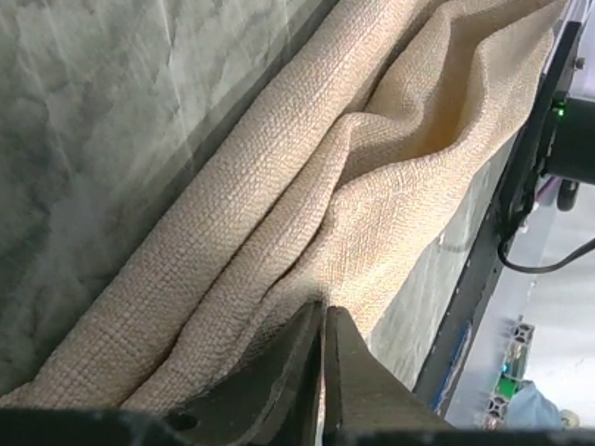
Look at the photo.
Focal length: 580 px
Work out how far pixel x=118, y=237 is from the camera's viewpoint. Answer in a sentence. Pixel x=118, y=237 is at a depth of 0.096 m.
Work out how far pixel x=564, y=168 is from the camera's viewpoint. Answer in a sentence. Pixel x=564, y=168 is at a depth of 0.434 m.
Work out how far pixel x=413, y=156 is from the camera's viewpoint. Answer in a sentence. Pixel x=413, y=156 is at a depth of 0.148 m.
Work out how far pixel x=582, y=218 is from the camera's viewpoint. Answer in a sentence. Pixel x=582, y=218 is at a depth of 1.135 m.
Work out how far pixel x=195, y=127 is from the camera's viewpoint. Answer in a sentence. Pixel x=195, y=127 is at a depth of 0.105 m.
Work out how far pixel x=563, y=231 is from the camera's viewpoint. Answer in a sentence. Pixel x=563, y=231 is at a depth of 1.194 m.
